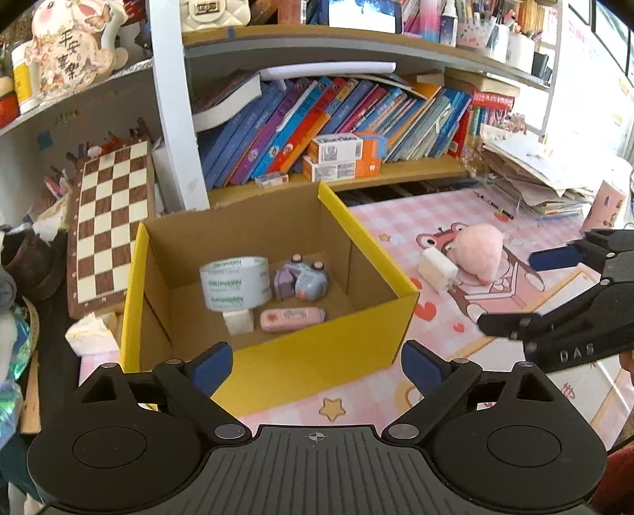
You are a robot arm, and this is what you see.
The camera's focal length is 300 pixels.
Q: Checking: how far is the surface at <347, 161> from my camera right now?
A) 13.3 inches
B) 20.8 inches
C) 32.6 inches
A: B)
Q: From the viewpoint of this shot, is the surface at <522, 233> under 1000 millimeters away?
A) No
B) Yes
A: B)
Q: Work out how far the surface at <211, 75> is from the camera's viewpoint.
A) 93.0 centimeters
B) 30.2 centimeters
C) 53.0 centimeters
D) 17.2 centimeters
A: C)
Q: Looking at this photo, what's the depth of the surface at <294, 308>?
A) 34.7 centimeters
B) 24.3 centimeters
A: A)
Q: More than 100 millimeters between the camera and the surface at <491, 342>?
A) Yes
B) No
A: A)
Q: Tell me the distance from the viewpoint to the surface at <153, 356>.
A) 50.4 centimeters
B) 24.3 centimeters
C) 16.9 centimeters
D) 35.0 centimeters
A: B)
